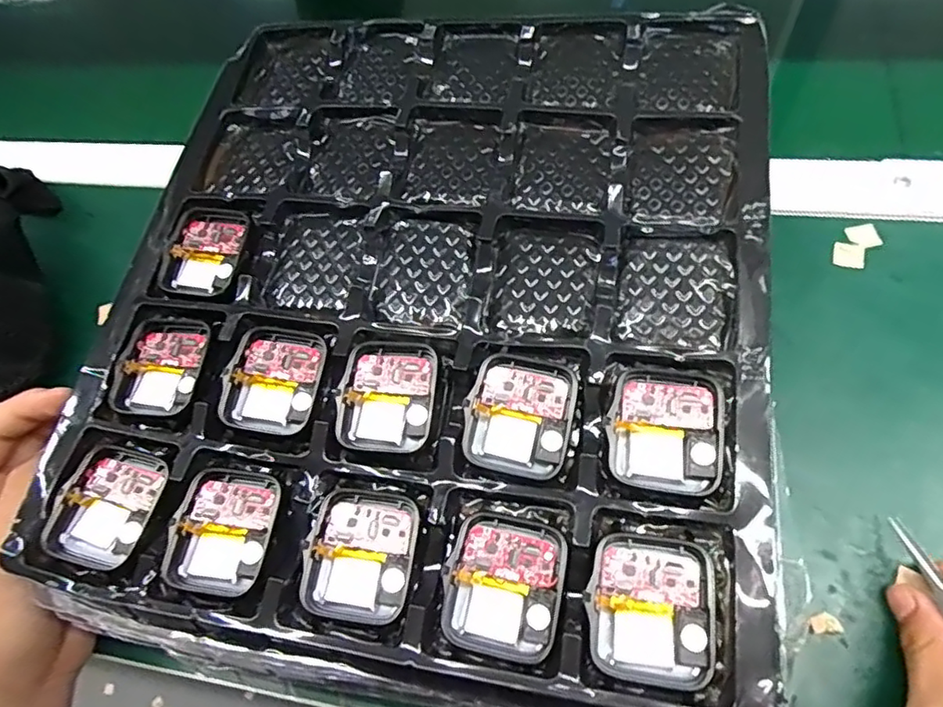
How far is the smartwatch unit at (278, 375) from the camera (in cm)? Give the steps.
Edges: (281, 329), (260, 433)
True size ≈ 4.2 cm
Size in the image = √((281 - 260)² + (433 - 329)²) = 106 px
Focal length ≈ 590 px
Distance = focal length · true size / size in the image = 590 · 4.2 / 106 = 23.4 cm
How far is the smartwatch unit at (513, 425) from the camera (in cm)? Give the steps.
Edges: (519, 357), (519, 477)
True size ≈ 4.4 cm
Size in the image = 477 - 357 = 120 px
Distance = focal length · true size / size in the image = 590 · 4.4 / 120 = 21.6 cm
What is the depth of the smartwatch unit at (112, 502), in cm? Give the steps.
Edges: (133, 452), (78, 565)
True size ≈ 4.7 cm
Size in the image = √((133 - 78)² + (565 - 452)²) = 126 px
Distance = focal length · true size / size in the image = 590 · 4.7 / 126 = 22.0 cm
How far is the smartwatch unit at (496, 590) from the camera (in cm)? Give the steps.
Edges: (519, 523), (489, 656)
True size ≈ 4.5 cm
Size in the image = √((519 - 489)² + (656 - 523)²) = 136 px
Distance = focal length · true size / size in the image = 590 · 4.5 / 136 = 19.5 cm
